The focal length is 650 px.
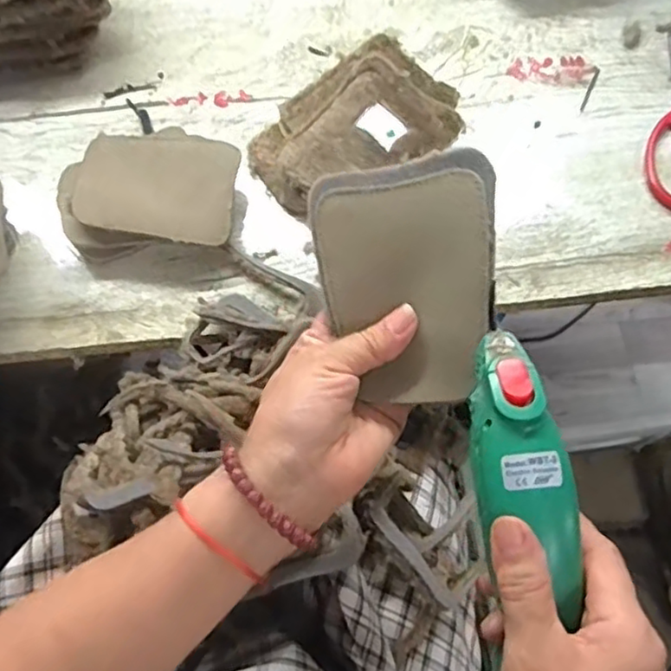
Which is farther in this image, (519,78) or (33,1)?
(519,78)

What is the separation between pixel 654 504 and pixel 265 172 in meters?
0.65

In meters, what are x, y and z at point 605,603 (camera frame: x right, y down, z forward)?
(0.116, 0.115, 0.275)

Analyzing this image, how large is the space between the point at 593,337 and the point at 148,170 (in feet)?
2.74

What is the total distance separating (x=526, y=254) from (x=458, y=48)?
0.21 metres

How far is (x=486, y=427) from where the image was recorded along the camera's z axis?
29.6 cm

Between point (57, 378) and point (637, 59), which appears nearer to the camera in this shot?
point (637, 59)

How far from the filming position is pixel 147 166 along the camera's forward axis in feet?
1.58

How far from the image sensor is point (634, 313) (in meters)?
1.12

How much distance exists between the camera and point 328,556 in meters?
0.41

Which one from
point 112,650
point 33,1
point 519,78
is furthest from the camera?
point 519,78

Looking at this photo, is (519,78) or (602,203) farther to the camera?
(519,78)

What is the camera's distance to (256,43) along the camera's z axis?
1.926 ft

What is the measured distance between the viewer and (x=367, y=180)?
33.6 centimetres

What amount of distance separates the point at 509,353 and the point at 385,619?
9.84 inches

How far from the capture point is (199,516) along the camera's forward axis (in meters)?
0.31

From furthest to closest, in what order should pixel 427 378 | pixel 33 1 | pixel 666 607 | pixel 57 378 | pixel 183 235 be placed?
1. pixel 57 378
2. pixel 666 607
3. pixel 33 1
4. pixel 183 235
5. pixel 427 378

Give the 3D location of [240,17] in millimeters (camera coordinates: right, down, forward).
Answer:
(-86, -283, 599)

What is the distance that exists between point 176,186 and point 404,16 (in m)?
0.28

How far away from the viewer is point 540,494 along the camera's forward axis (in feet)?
0.93

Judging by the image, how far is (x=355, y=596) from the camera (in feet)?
1.33

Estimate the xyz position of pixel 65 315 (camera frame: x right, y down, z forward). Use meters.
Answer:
(-0.200, -0.014, 0.477)

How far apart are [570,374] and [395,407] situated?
0.77m
